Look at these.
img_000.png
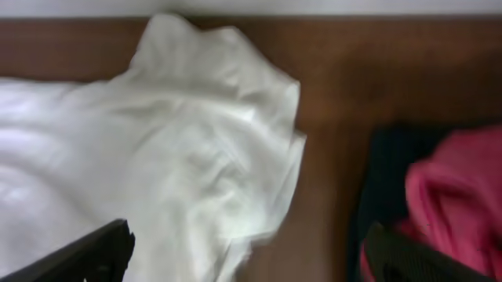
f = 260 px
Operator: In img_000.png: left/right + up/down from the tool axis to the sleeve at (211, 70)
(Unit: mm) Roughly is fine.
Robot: 42 millimeters to the left and 24 millimeters up
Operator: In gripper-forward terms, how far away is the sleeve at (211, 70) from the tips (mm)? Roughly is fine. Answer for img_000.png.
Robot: Approx. 214 millimeters
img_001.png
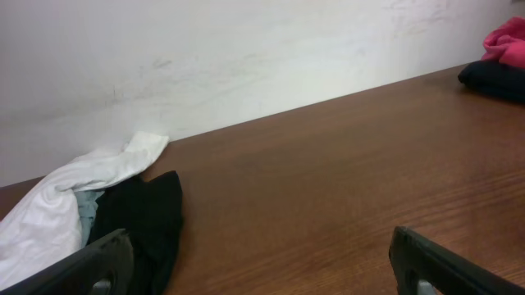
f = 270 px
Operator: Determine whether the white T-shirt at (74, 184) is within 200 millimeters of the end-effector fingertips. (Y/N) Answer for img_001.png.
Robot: N
